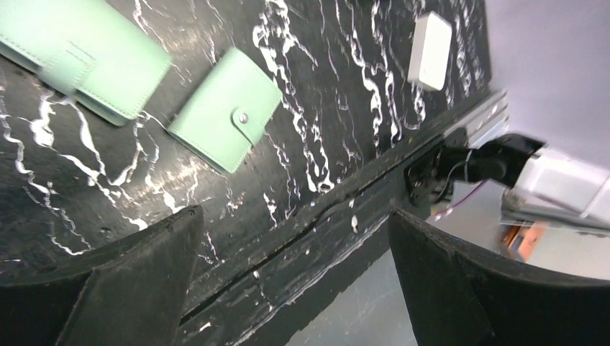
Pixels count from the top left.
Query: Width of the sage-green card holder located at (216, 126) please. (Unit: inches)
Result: 4.2 in
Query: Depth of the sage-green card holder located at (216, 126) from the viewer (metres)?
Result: 0.298 m
